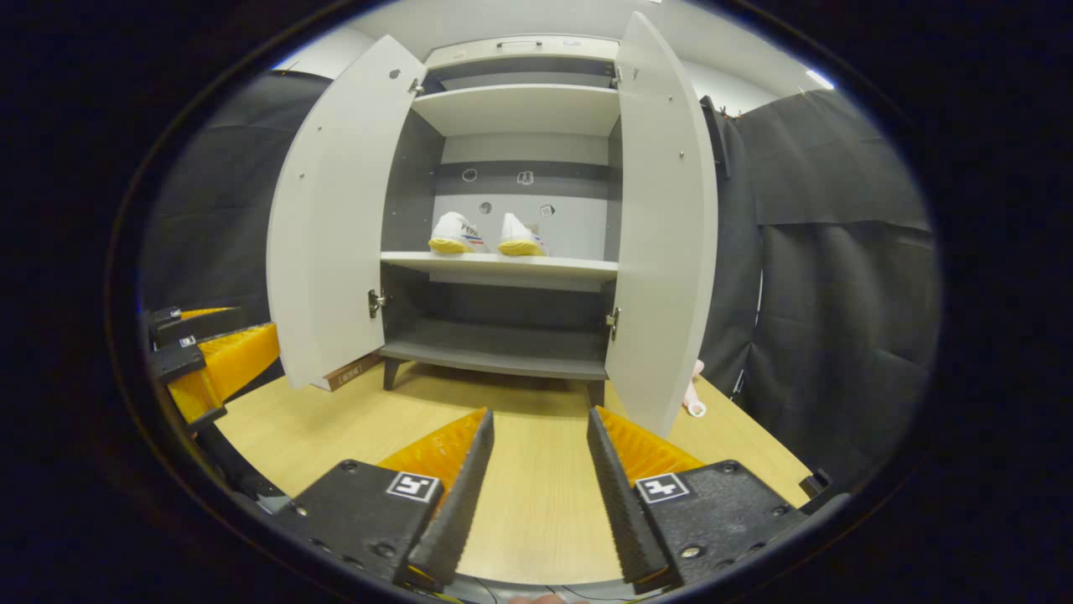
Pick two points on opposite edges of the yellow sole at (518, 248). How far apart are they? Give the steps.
Real span: about 6.5 cm
Edges: (498, 248), (542, 248)
Apparent span = 542 - 498 = 44 px
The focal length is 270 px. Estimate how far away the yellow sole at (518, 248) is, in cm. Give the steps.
Depth = focal length * real span / apparent span = 270 * 6.5 / 44 = 39.9 cm
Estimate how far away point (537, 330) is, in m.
0.62
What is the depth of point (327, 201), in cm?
25.4
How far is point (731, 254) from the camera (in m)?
0.73
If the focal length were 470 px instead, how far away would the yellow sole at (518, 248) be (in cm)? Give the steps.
Depth = focal length * real span / apparent span = 470 * 6.5 / 44 = 69.4 cm
